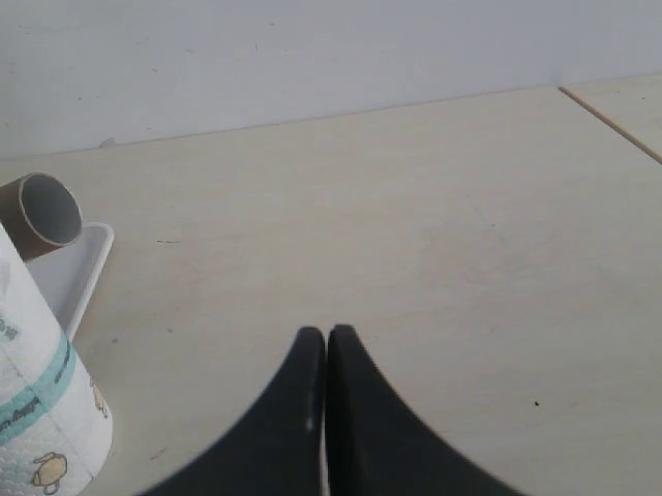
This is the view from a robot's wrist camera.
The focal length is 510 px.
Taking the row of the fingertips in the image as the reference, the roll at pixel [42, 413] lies below it.
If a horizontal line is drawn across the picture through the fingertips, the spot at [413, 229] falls above it.
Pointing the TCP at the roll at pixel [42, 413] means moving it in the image down.
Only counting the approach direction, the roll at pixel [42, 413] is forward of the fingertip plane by 107 millimetres.
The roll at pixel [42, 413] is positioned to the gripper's left.
